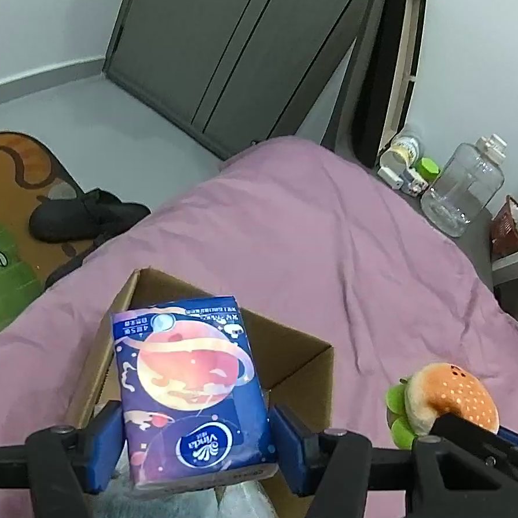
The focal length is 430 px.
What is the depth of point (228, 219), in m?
0.481
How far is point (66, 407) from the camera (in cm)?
29.4
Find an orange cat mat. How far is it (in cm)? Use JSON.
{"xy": [2, 166], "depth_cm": 102.3}
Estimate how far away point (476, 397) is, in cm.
16.7
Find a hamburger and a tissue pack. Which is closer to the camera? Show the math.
Hamburger: at (445, 401), depth ≈ 16.5 cm
Tissue pack: at (193, 395), depth ≈ 14.2 cm
Comparison: 14.2 < 16.5
Closer: tissue pack
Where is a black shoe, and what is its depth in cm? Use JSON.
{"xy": [83, 216], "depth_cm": 94.9}
